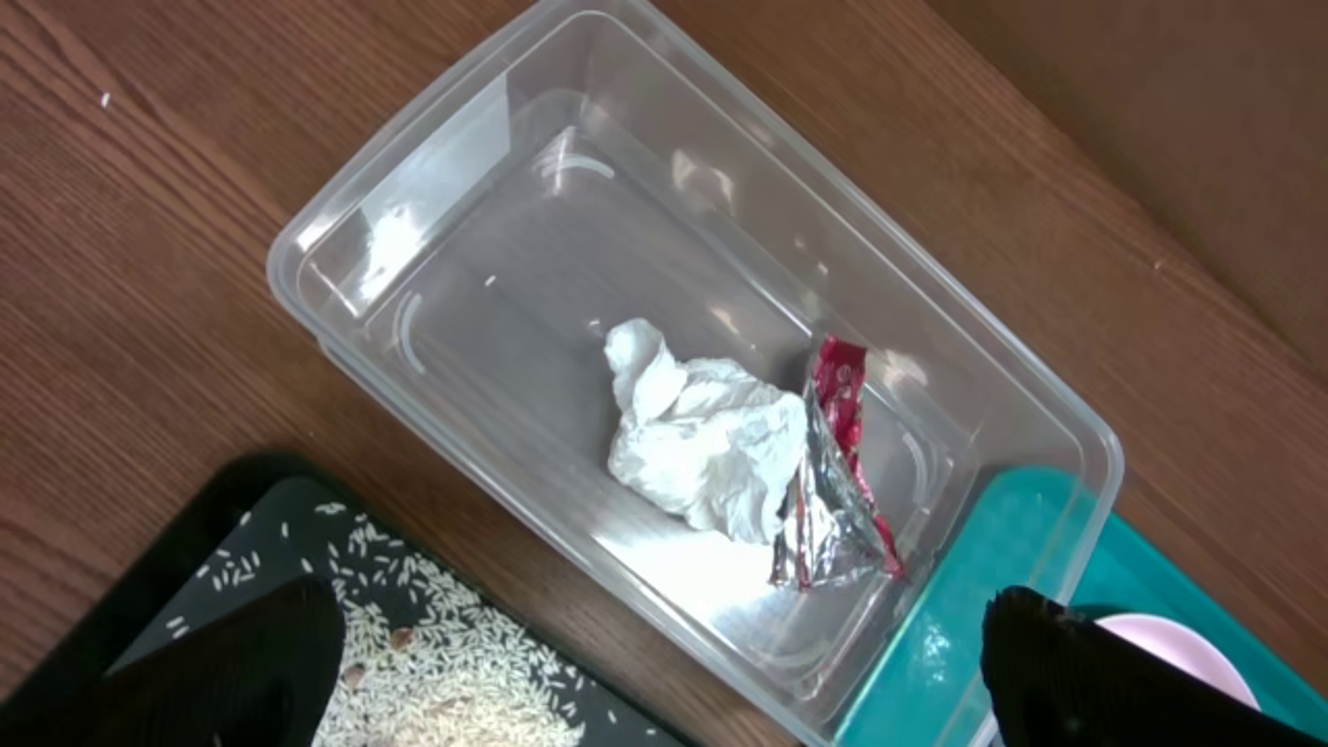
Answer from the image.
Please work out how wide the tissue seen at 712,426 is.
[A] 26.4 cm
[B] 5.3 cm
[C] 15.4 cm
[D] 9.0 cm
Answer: [D] 9.0 cm
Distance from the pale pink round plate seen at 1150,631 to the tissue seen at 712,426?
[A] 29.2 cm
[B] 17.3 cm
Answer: [A] 29.2 cm
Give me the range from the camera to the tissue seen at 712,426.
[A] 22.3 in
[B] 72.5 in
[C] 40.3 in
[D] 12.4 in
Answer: [D] 12.4 in
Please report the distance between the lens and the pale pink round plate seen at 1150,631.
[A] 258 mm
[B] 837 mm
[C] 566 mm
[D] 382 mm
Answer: [D] 382 mm
